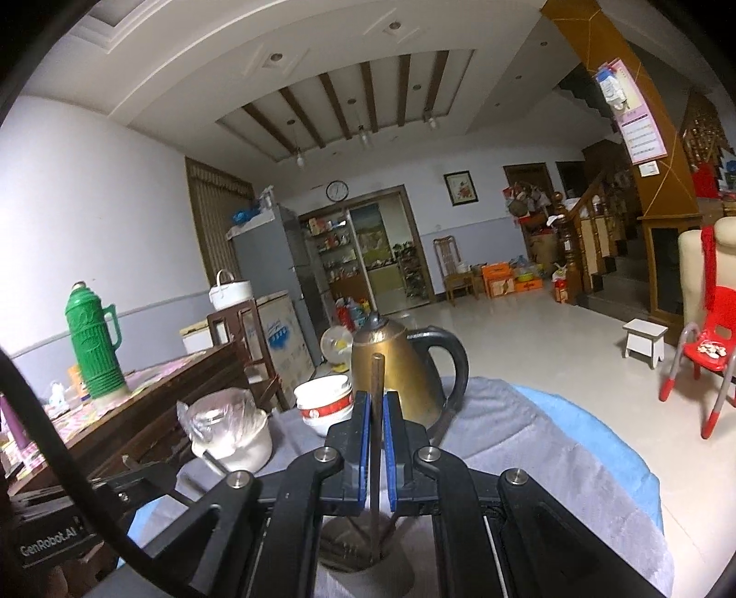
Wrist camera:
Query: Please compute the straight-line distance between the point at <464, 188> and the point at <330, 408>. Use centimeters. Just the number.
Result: 465.6
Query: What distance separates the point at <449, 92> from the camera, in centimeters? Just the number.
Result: 253.0
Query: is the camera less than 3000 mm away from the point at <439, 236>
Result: no
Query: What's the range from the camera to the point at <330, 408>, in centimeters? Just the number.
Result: 50.6
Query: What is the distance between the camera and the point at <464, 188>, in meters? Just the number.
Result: 4.145
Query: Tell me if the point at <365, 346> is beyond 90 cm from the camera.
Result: no
